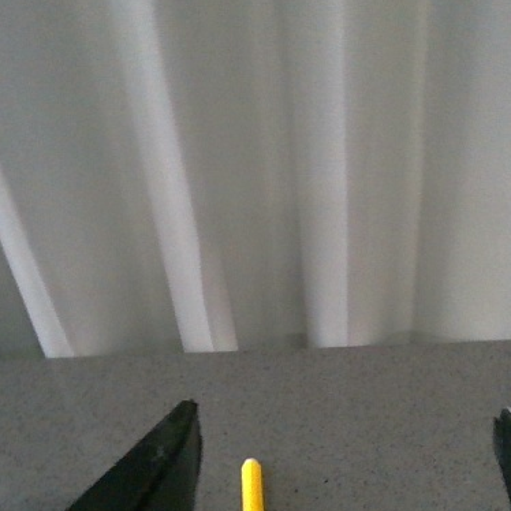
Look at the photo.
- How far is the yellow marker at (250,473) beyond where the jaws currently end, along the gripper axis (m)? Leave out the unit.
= 0.239
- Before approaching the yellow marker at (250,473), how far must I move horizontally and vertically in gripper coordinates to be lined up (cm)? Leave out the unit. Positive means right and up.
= (-4.6, -28.1)
